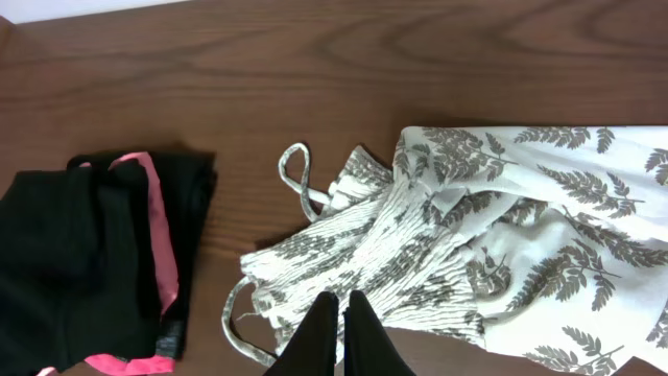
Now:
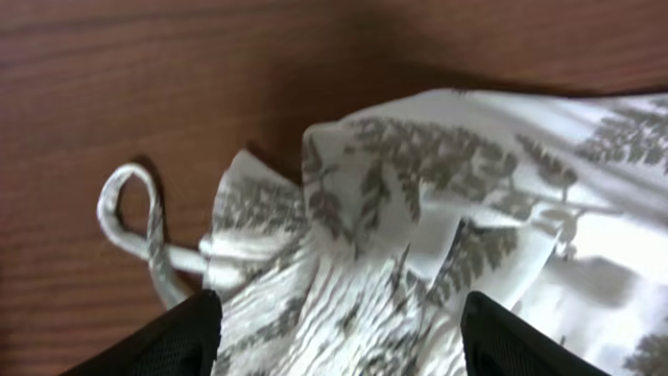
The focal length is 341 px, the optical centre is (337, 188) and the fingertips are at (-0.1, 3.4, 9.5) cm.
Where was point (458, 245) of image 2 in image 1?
[461, 205]
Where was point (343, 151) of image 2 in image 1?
[419, 141]
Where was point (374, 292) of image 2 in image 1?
[414, 209]
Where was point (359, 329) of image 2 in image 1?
[404, 226]
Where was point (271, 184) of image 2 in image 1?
[373, 162]
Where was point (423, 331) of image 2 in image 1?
[436, 236]
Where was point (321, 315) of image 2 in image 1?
[388, 212]
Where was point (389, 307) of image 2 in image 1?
[421, 220]
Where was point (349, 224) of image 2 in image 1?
[410, 175]
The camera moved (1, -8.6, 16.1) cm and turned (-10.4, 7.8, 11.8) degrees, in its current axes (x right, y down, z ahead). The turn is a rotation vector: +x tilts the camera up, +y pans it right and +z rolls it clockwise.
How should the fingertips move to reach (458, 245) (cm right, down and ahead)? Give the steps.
Match in image 1: (461, 205)
Lens distortion: small
Without the rotation = (461, 205) rotated by (10.4, -7.8, -11.8) degrees = (407, 123)
Shift in y = 123 - 245 = -122 px
Pixels from centre = 123 - 188 = -65 px
Depth = (focal length · move down - pixels from centre · move ahead) / shift = (341 · (-8.6) - (-65) · 16.1) / (-122) = (-2932.6 - (-1046.5)) / (-122) = -1886.1 / (-122) = 15.5 cm
Right of the camera = (x - centre x) · depth / focal length = (458 - 337) · 15.5 / 341 = 5.5 cm
Down from the camera = (y - centre y) · depth / focal length = (245 - 188) · 15.5 / 341 = 2.6 cm
From the fingertips = (right, down, depth) - fingertips = (5.5, 2.6, 15.5) - (-0.1, 3.4, 9.5) = (5.6, -0.8, 6.0) cm
Would the fingertips close on that exact spot? no
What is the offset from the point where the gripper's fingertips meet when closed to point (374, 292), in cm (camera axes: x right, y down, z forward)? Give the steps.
Match in image 1: (414, 209)
Lens distortion: small
Without the rotation = (414, 209) rotated by (10.4, -7.8, -11.8) degrees = (363, 136)
Shift in y = 136 - 292 = -156 px
Pixels from centre = 136 - 188 = -52 px
Depth = (focal length · move down - pixels from centre · move ahead) / shift = (341 · (-8.6) - (-52) · 16.1) / (-156) = (-2932.6 - (-837.2)) / (-156) = -2095.4 / (-156) = 13.4 cm
Right of the camera = (x - centre x) · depth / focal length = (374 - 337) · 13.4 / 341 = 1.5 cm
Down from the camera = (y - centre y) · depth / focal length = (292 - 188) · 13.4 / 341 = 4.1 cm
From the fingertips = (right, down, depth) - fingertips = (1.5, 4.1, 13.4) - (-0.1, 3.4, 9.5) = (1.6, 0.7, 3.9) cm
Would the fingertips close on that exact spot? no
